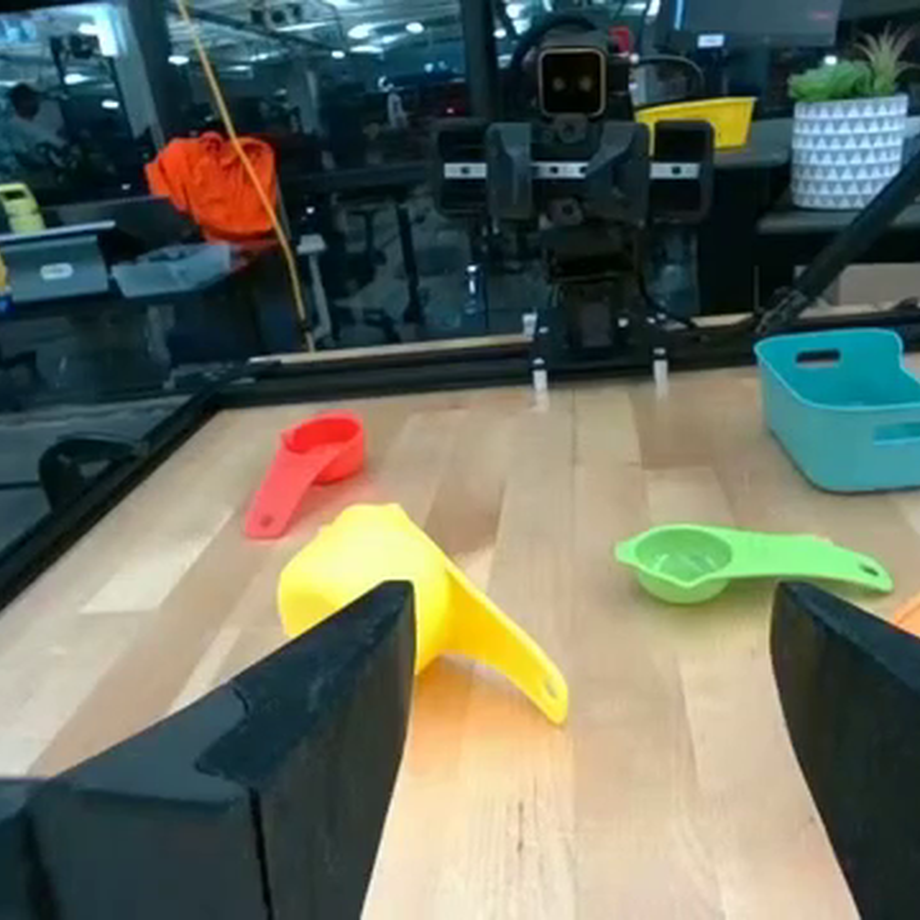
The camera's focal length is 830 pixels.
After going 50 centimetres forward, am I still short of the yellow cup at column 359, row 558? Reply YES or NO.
NO
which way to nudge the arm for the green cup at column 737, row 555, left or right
right
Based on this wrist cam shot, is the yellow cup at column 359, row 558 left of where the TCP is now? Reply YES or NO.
YES
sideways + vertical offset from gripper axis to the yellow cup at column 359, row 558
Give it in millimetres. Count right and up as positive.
-75, -98
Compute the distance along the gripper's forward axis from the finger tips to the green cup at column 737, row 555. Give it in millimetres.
279
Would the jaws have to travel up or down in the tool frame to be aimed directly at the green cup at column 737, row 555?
down
